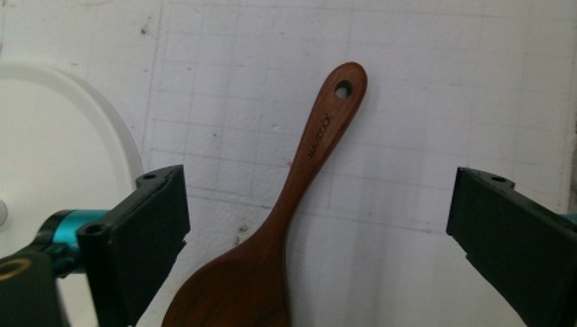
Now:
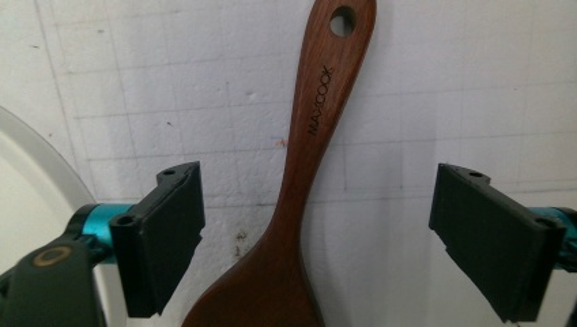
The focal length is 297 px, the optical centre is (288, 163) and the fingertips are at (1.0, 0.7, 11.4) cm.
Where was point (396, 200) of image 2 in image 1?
[364, 224]
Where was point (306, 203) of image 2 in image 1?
[296, 212]
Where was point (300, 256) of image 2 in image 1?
[283, 251]
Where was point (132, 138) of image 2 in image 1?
[186, 140]
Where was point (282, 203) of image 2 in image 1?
[279, 204]
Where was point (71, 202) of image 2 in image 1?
[131, 175]
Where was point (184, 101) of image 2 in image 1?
[229, 122]
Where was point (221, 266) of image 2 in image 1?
[221, 250]
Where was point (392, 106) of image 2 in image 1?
[372, 153]
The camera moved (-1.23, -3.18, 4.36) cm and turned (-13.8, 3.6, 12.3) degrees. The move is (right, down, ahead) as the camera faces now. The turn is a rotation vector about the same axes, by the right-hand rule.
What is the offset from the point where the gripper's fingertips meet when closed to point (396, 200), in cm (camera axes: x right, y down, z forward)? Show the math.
Same point in image 1: (364, 224)
Lens distortion: small
With the camera's turn undone = (364, 224) rotated by (13.8, -3.6, -12.3) degrees = (347, 137)
Disparity in y = 137 − 200 = -63 px
Pixels from centre = 137 − 163 = -26 px
Depth = (focal length × move down − pixels from centre × move ahead) ÷ disparity = (297 × (-3.18) − (-26) × 4.36) ÷ (-63) = (-944.46 − (-113.36)) ÷ (-63) = -831.1 ÷ (-63) = 13.2 cm
Right of the camera = (x − centre x) × depth ÷ focal length = (396 − 288) × 13.2 ÷ 297 = 4.8 cm
Down from the camera = (y − centre y) × depth ÷ focal length = (200 − 163) × 13.2 ÷ 297 = 1.6 cm
Offset = (right, down, depth) − fingertips = (4.8, 1.6, 13.2) − (1.0, 0.7, 11.4) = (3.8, 0.9, 1.8) cm
Is that point where the fingertips would close? maybe
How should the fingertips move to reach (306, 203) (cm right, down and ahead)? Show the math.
Same point in image 1: (296, 212)
Lens distortion: small
With the camera's turn undone = (296, 212) rotated by (13.8, -3.6, -12.3) degrees = (280, 140)
Disparity in y = 140 − 203 = -63 px
Pixels from centre = 140 − 163 = -23 px
Depth = (focal length × move down − pixels from centre × move ahead) ÷ disparity = (297 × (-3.18) − (-23) × 4.36) ÷ (-63) = (-944.46 − (-100.28)) ÷ (-63) = -844.18 ÷ (-63) = 13.4 cm
Right of the camera = (x − centre x) × depth ÷ focal length = (306 − 288) × 13.4 ÷ 297 = 0.8 cm
Down from the camera = (y − centre y) × depth ÷ focal length = (203 − 163) × 13.4 ÷ 297 = 1.8 cm
Offset = (right, down, depth) − fingertips = (0.8, 1.8, 13.4) − (1.0, 0.7, 11.4) = (-0.2, 1.1, 2.0) cm
Is that point where the fingertips would close? no
